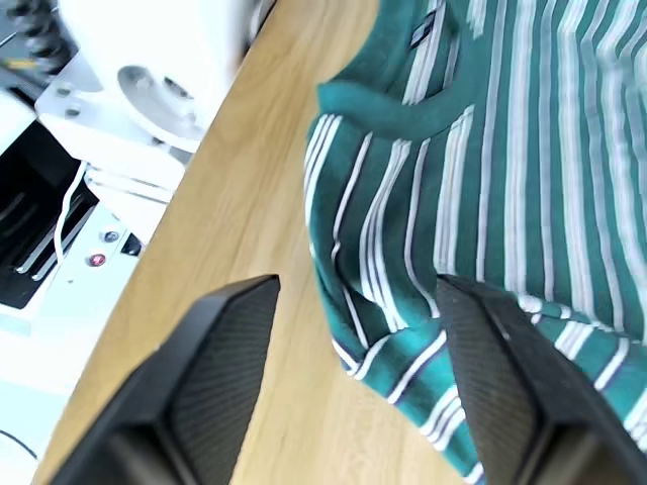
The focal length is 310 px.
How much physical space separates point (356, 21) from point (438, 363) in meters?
0.203

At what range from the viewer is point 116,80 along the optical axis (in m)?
0.187

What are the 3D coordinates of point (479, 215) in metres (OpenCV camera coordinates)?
(0.075, -0.022, 0.155)

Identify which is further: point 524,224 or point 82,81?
point 82,81

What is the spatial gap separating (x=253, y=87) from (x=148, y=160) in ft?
0.390

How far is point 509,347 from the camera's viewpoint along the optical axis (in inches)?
2.40

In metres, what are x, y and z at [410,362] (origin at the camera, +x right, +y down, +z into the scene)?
(0.033, 0.042, 0.125)

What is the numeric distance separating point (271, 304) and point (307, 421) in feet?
0.172

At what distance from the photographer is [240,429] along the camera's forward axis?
0.076 m

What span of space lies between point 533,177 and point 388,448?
15.6 cm

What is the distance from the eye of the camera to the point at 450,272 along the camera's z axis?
0.143 metres

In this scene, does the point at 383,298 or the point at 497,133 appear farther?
the point at 497,133

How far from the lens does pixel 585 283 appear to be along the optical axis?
0.151m

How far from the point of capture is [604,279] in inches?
6.04

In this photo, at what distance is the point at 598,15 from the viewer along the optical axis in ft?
0.744

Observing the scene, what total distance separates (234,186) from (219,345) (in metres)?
0.102

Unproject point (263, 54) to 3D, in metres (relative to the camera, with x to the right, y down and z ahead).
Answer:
(-0.038, -0.116, 0.174)

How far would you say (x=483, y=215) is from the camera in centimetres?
15.6

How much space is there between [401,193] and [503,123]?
8.5 centimetres

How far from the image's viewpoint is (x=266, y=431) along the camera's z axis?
115mm

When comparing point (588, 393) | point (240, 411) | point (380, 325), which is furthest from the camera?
point (380, 325)

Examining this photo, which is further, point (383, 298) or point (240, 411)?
point (383, 298)

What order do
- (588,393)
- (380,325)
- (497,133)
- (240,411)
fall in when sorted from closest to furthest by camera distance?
(588,393), (240,411), (380,325), (497,133)
